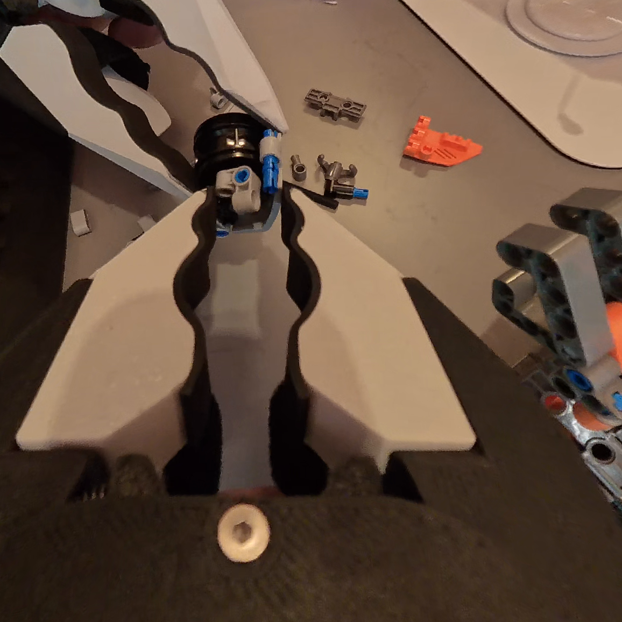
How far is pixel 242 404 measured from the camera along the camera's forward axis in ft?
0.66

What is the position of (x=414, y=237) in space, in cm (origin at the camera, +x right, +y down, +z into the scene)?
(5.2, -4.2, 23.3)

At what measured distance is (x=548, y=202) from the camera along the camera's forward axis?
0.24 meters

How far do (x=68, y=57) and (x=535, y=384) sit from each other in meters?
0.20

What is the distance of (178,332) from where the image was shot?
7.9cm

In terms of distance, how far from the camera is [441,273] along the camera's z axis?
22.6 centimetres

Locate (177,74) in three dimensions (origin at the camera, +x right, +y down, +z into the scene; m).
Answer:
(-0.095, -0.169, 0.273)

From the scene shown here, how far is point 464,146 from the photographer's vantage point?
0.812ft

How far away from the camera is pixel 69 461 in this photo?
61 mm

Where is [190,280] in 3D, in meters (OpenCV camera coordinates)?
(-0.028, -0.008, 0.097)

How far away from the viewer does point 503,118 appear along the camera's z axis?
264mm

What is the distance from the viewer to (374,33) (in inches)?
11.45

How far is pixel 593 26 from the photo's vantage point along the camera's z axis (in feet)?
0.92

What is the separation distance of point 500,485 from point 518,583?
14mm
